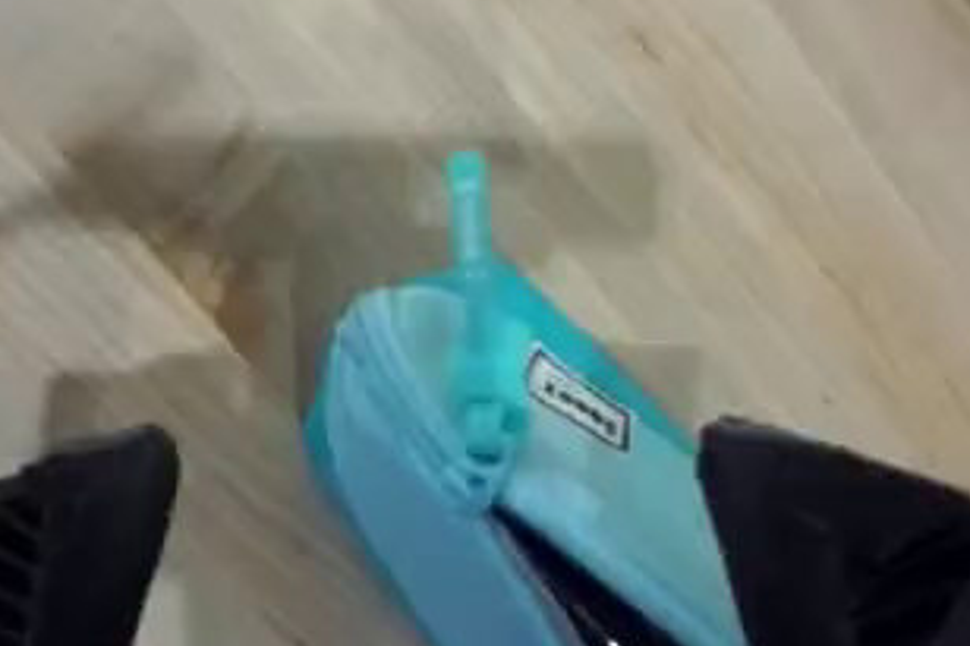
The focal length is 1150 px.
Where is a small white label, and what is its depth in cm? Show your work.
Location: (559, 389)
Edges: (527, 365), (628, 440)
Apparent size = sqrt((628 - 527)^2 + (440 - 365)^2) = 126 px
True size: about 3.2 cm
Distance = focal length * true size / apparent size = 1150 * 3.2 / 126 = 29.2 cm
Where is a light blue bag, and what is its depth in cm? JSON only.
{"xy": [483, 420], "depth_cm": 23.7}
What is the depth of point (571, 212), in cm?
33.4
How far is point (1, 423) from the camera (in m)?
0.314
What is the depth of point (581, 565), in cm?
24.3
